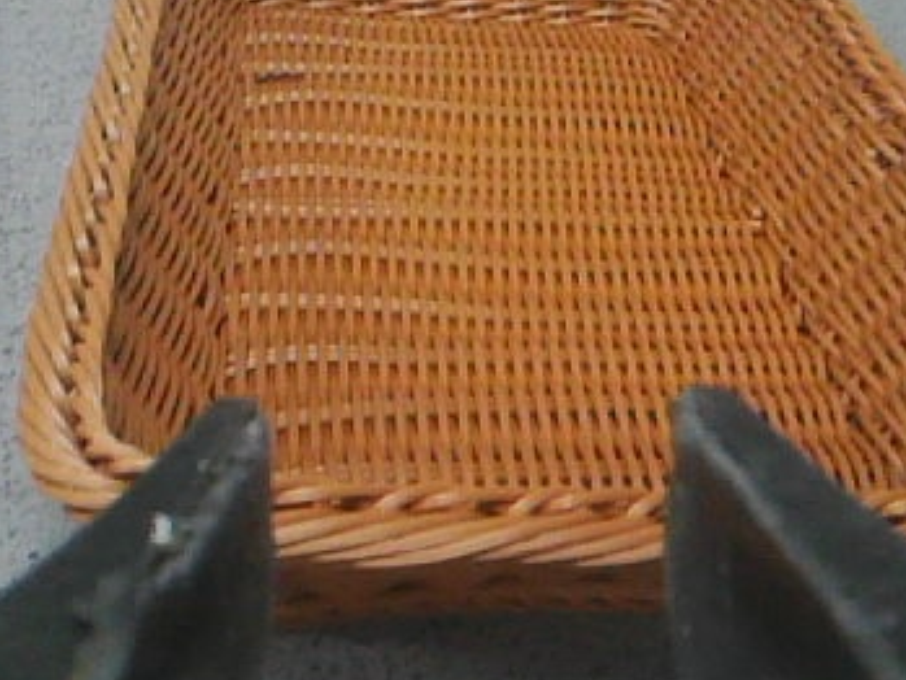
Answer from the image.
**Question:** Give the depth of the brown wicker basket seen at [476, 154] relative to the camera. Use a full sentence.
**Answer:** The distance between the lens and the brown wicker basket is 43.5 centimetres.

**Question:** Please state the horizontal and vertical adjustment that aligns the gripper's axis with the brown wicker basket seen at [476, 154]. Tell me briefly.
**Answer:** Move the gripper 0.7 centimetres right and 7.2 centimetres down.

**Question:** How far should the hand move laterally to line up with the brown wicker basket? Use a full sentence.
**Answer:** Measured left/right from the fingertips, the brown wicker basket sits 0.7 centimetres right.

